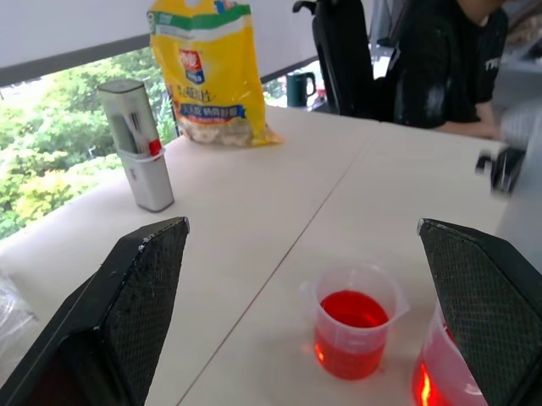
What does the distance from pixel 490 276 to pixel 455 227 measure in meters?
0.021

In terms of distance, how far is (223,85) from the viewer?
1.945ft

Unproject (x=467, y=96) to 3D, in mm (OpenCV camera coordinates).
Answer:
(544, -303, 915)

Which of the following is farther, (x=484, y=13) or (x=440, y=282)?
(x=484, y=13)

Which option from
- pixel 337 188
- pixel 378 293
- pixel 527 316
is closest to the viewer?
pixel 527 316

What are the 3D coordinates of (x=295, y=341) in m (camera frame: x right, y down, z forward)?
(0.025, 0.137, 0.336)

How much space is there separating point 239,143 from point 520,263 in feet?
2.042

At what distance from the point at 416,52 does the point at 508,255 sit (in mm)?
973

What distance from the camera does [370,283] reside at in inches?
12.08

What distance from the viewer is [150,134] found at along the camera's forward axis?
1.524ft

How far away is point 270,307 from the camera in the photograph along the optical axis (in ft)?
1.213

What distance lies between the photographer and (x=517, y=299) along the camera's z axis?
2.46 inches

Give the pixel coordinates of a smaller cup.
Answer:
[351,319]

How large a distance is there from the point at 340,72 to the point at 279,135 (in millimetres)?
456

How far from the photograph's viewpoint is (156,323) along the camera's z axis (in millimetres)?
76

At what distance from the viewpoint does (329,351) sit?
0.287 m

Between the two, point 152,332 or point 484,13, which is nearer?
point 152,332

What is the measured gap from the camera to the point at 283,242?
1.485 feet
